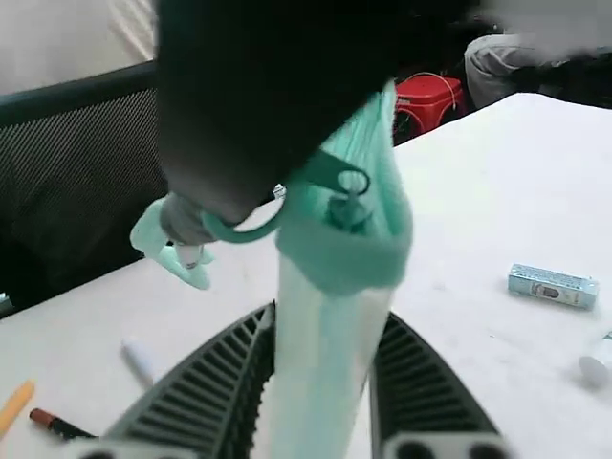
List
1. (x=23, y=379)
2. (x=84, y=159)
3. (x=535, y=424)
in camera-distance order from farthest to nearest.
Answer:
(x=84, y=159)
(x=23, y=379)
(x=535, y=424)

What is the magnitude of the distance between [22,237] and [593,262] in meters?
0.632

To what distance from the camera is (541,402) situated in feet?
0.824

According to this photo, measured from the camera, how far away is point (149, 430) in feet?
0.277

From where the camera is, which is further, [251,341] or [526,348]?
[526,348]

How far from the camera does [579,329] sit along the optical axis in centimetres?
28.5

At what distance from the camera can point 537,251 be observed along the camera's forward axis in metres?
0.351

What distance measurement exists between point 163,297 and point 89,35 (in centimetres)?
39.6

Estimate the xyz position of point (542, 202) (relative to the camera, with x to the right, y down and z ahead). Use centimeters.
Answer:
(21.9, -2.8, 40.3)

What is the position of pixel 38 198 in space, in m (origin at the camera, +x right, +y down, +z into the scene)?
(-0.339, -0.042, 0.550)

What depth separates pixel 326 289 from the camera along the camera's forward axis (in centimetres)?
9.3

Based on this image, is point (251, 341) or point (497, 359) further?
point (497, 359)

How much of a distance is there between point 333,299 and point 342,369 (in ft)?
0.077

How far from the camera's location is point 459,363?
0.278 m

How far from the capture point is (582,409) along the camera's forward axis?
9.63 inches

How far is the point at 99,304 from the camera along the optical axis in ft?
1.357

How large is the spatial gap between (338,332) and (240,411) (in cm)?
2.8

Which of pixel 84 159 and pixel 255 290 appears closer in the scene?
pixel 255 290

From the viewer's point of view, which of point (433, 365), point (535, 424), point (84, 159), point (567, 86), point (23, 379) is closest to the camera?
point (433, 365)

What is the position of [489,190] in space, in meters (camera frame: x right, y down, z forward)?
(0.180, -0.040, 0.427)

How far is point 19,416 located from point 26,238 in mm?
307

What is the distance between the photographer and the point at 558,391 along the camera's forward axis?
254 millimetres
